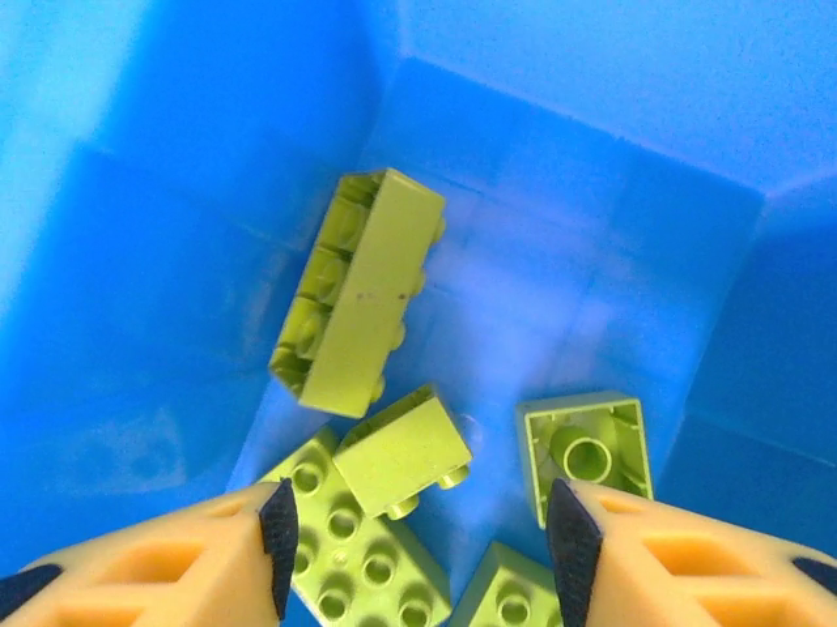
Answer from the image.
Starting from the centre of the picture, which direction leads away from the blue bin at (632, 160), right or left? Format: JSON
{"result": "left"}

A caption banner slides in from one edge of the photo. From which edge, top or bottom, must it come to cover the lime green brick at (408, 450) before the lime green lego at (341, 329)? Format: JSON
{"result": "bottom"}

